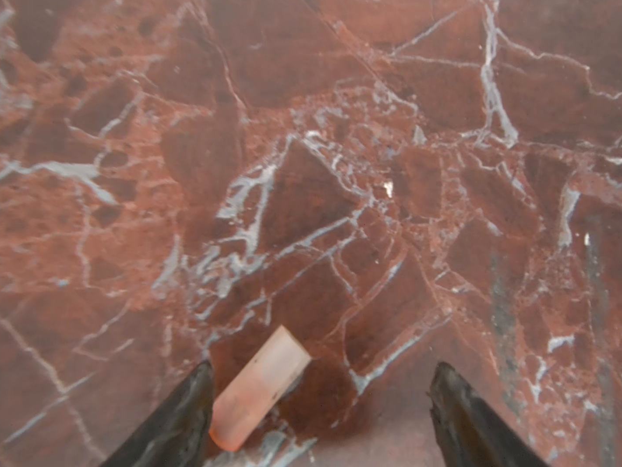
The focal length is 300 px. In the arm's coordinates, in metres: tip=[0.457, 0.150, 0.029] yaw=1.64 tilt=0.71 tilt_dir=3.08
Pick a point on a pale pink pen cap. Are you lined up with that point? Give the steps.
Pale pink pen cap: at (279, 361)
Spot straight below the gripper: (310, 361)
Offset right in the image ≈ -0.012 m
Offset up in the image ≈ 0.001 m
Image right, in the arm's axes = (cos(yaw), sin(yaw)) = (cos(1.64), sin(1.64)) = (-0.069, 0.998)
Image up, in the arm's axes = (-sin(yaw), cos(yaw)) = (-0.998, -0.069)
Move = offset right × image right + offset up × image up = -0.012 × (-0.069, 0.998) + 0.001 × (-0.998, -0.069) = (0.000, -0.012) m
Target = tip + move = (0.457, 0.150) + (0.000, -0.012) = (0.457, 0.138) m
Distance to move = √(0.000² + (-0.012)²) = 0.012 m
Lined up (within 0.02 m)? 0.012 < 0.02, so yes
